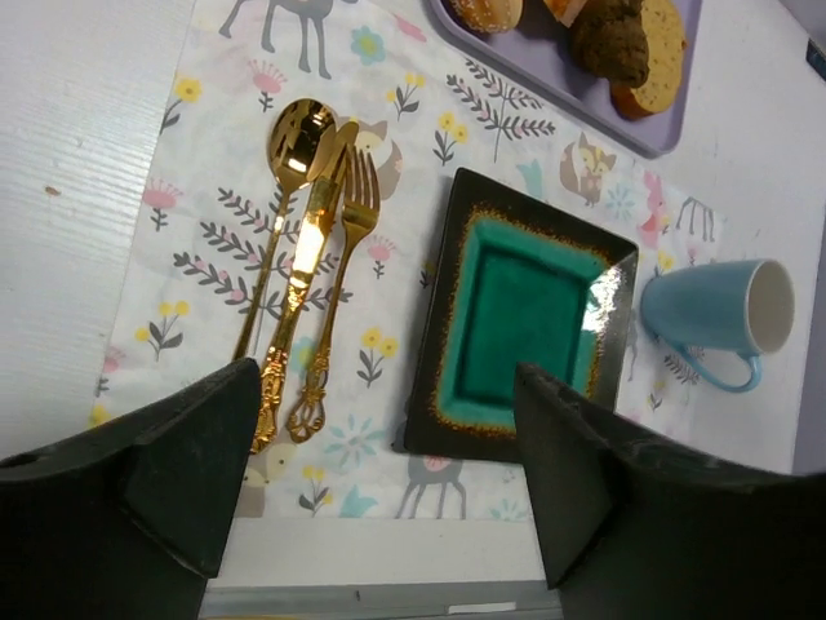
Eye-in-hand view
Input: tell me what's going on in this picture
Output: a gripper hovers over a white table where a cloth with animals and flowers holds gold cutlery, a dark-rimmed green dish and a tipped-over blue mug, with a purple tray of bread-like food at the top.
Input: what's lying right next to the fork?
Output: a gold knife
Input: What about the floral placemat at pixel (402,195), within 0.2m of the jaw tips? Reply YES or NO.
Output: NO
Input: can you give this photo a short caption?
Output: a table set with gold cutlery, a green square plate and a blue mug, seen from above.
